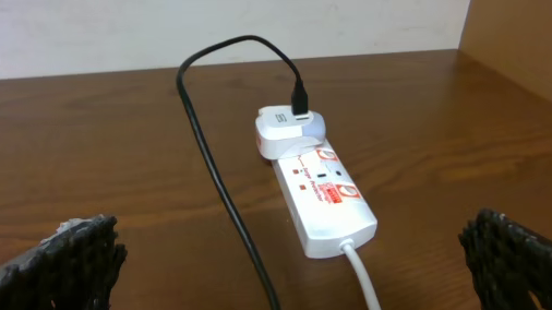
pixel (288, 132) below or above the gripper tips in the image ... above
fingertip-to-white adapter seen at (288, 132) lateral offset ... 0.3 cm to the right
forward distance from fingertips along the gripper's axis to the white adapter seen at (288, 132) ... 24.0 cm
